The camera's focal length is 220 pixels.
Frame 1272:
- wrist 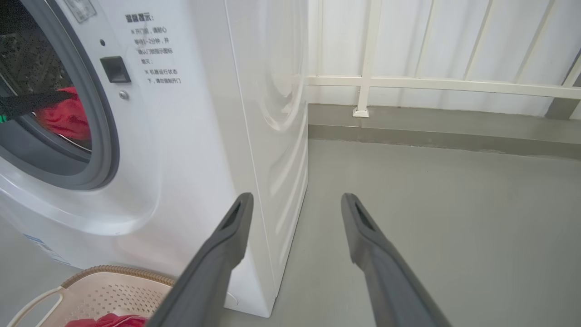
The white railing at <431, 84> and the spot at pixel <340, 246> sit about 70.3 cm from each other.
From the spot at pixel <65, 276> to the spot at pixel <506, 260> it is 103.5 cm.
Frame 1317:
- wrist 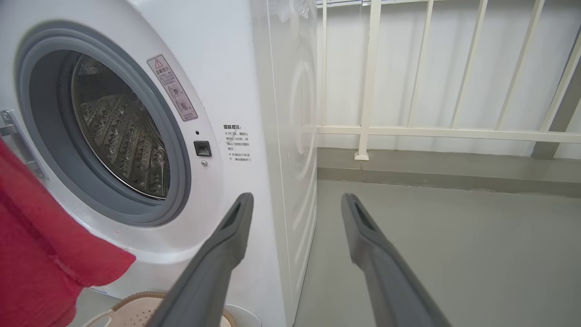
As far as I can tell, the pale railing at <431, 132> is 94.1 cm from the camera.
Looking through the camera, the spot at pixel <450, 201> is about 85.8 cm away.
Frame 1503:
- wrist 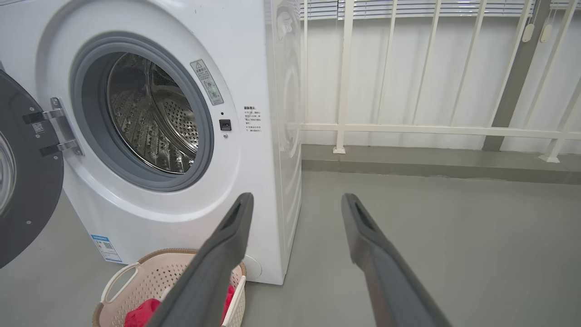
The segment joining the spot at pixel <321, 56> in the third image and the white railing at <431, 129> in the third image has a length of 66.8 cm.
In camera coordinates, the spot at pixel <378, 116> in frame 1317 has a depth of 103.7 cm.
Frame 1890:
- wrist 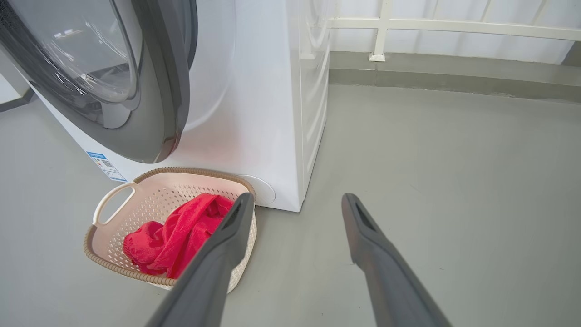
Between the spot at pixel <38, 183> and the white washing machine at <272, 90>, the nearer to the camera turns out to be the white washing machine at <272, 90>.
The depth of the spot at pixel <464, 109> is 78.6 cm.
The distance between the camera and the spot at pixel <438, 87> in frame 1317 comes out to 93.5 cm.
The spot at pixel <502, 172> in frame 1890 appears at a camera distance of 56.1 cm.
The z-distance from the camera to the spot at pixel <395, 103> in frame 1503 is 116.0 cm.
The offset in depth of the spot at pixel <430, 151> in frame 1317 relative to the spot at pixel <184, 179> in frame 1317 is 76.7 cm.
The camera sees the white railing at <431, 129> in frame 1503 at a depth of 111.2 cm.
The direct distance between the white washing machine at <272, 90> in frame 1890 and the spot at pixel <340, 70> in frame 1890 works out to 73.8 cm.
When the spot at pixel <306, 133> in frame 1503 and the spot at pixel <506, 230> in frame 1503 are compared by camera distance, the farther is the spot at pixel <306, 133> in frame 1503.
